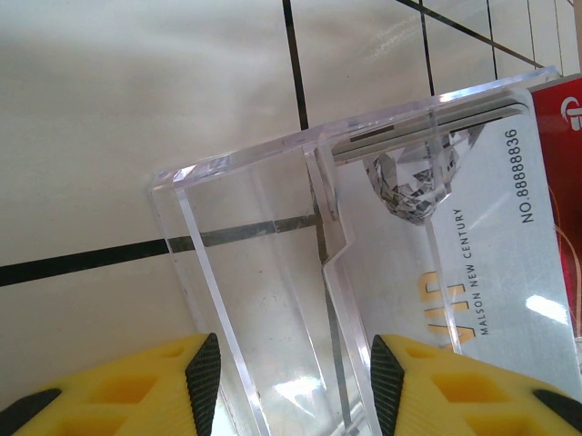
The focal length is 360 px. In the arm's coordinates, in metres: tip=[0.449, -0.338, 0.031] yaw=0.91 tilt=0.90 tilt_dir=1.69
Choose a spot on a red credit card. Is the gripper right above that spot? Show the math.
Red credit card: pixel (558, 102)
Spot straight below the gripper: (250, 339)
Offset right in the picture ≈ 0.056 m
Offset up in the picture ≈ 0.069 m
Picture right, in the arm's axes = (cos(yaw), sin(yaw)) = (cos(0.91), sin(0.91)) = (0.614, 0.790)
Picture up, in the arm's axes = (-sin(yaw), cos(yaw)) = (-0.790, 0.614)
Move = offset right × picture right + offset up × picture up = 0.056 × (0.614, 0.790) + 0.069 × (-0.790, 0.614) = (-0.020, 0.087) m
Target = tip + move = (0.449, -0.338) + (-0.020, 0.087) = (0.429, -0.251) m
Length of the move = √((-0.020)² + 0.087²) = 0.089 m
Lined up (within 0.02 m)? 0.089 ≥ 0.02, so no
